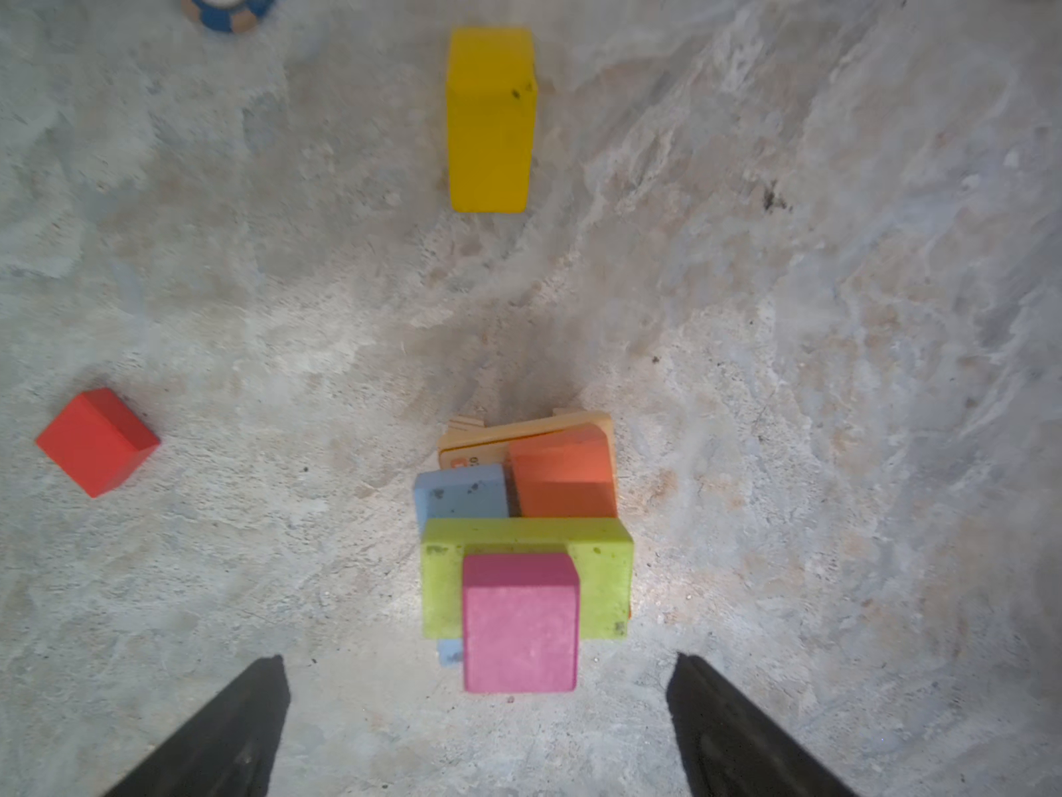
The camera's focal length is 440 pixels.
[request] Suppose something hits the red block at pixel (97,442) on the side next to the wood block tower. Does the red block at pixel (97,442) move right or left in the image?
[reply] Left.
[request] A speaker who always confuses left and right asks for 'the right one' of the red block at pixel (97,442) and the yellow block at pixel (490,117) in this picture. Which do they actually want, the red block at pixel (97,442) or the yellow block at pixel (490,117)?
[reply] The red block.
